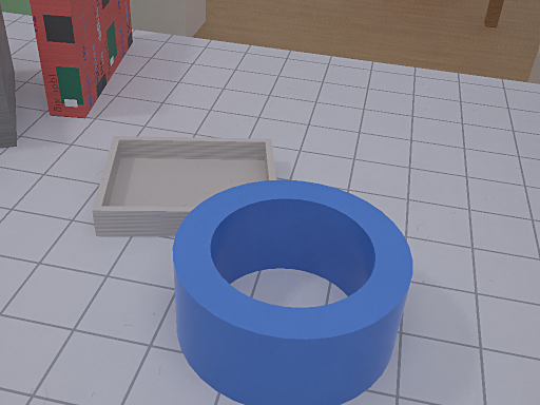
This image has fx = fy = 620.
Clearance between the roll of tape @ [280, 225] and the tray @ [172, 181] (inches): 0.4
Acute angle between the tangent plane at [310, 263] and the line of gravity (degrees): 0
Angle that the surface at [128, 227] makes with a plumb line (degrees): 0
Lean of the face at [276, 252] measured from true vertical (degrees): 0
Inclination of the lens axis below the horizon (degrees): 36
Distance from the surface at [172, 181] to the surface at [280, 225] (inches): 4.0
